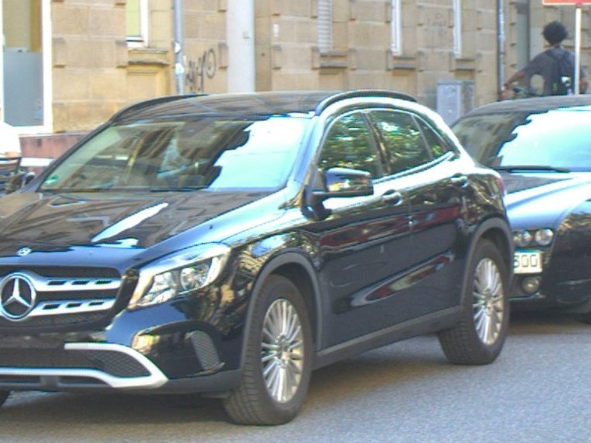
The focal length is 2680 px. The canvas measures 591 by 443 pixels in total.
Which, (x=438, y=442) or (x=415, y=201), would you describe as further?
(x=415, y=201)

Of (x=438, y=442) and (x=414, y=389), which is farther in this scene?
(x=414, y=389)

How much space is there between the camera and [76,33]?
24.0 meters

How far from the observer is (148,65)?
2555cm

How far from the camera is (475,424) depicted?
482 inches

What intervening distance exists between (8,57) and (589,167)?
5685 millimetres

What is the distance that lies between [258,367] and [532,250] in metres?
3.39

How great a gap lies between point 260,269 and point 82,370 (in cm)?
89

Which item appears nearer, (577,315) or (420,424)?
(420,424)

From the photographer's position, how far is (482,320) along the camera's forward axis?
1415 cm

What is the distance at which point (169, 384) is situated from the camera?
11524mm

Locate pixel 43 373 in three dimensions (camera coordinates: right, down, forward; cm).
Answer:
(-110, 66, 1167)

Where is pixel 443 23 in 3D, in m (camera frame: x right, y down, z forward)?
(1.93, -2.56, 34.77)

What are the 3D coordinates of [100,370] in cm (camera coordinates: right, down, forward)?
(-85, 65, 1170)

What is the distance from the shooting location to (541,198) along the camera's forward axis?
16590 millimetres

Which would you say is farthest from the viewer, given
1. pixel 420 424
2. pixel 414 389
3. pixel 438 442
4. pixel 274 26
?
pixel 274 26

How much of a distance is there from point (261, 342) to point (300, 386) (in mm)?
470

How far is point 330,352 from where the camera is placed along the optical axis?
40.6 ft

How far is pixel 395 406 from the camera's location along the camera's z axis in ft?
42.7

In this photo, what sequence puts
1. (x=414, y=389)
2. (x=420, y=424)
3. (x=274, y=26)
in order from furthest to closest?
(x=274, y=26), (x=414, y=389), (x=420, y=424)

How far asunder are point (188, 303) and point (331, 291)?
90 centimetres

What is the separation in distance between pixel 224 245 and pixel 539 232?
4.79m

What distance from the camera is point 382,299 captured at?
1270cm
